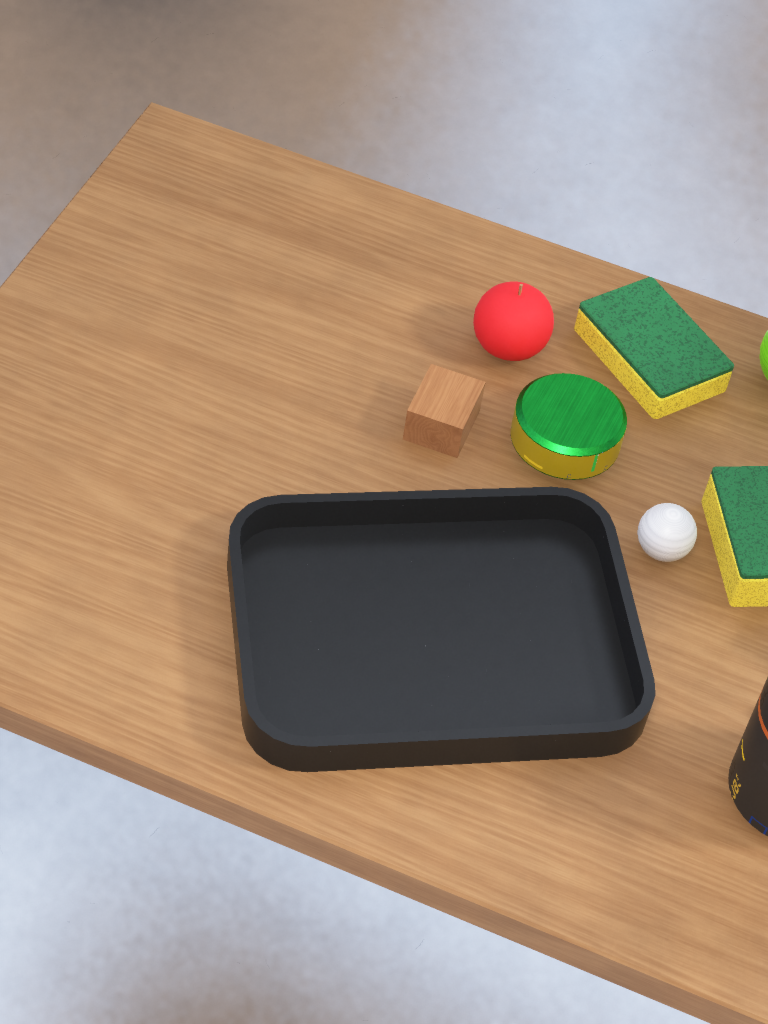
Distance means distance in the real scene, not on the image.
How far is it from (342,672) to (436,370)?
275 mm

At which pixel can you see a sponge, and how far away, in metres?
(653, 347), 1.565 metres

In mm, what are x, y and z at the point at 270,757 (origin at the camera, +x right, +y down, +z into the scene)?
(-74, 161, 1312)

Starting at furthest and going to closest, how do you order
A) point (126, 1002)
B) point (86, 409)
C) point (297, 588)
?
point (126, 1002)
point (86, 409)
point (297, 588)

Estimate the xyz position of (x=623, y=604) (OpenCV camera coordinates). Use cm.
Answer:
(16.7, 6.5, 139.7)

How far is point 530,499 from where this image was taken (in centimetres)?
145.6

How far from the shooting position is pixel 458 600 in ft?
4.651

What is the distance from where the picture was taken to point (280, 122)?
112.85 inches

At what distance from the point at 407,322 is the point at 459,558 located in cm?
24.5

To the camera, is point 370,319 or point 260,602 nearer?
point 260,602

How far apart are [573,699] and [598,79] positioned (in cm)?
182.1

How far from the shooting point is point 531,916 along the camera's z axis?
1.264 metres

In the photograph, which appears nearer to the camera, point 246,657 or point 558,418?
point 246,657

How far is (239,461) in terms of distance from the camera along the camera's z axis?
1485 millimetres

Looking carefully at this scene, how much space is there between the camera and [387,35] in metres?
3.024

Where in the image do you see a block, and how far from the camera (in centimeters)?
(443, 410), 149.5 centimeters

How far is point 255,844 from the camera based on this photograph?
6.889 feet

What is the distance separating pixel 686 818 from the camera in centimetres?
132.3

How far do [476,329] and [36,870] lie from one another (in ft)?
2.719
